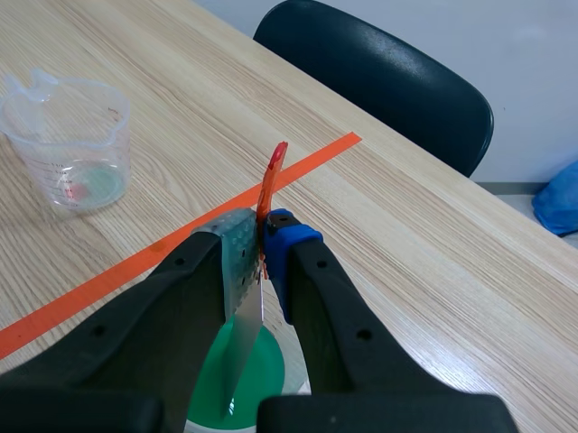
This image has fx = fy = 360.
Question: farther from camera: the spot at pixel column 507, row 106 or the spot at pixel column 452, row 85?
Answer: In this photo, of the spot at pixel column 507, row 106 and the spot at pixel column 452, row 85, the more distant one is the spot at pixel column 507, row 106.

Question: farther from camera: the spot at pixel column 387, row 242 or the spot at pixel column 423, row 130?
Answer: In this photo, of the spot at pixel column 387, row 242 and the spot at pixel column 423, row 130, the more distant one is the spot at pixel column 423, row 130.

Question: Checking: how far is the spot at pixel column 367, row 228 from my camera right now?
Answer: The estimated depth of the spot at pixel column 367, row 228 from the camera is 15.0 in.

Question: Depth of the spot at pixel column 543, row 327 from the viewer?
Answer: In this image, the depth of the spot at pixel column 543, row 327 is roughly 13.6 in.

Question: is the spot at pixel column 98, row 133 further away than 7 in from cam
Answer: yes

